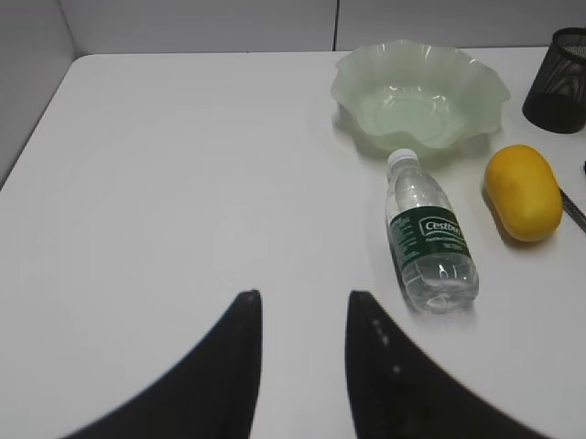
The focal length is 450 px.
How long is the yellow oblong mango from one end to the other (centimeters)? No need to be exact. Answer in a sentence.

Judging from the image, the yellow oblong mango is about 10 cm long.

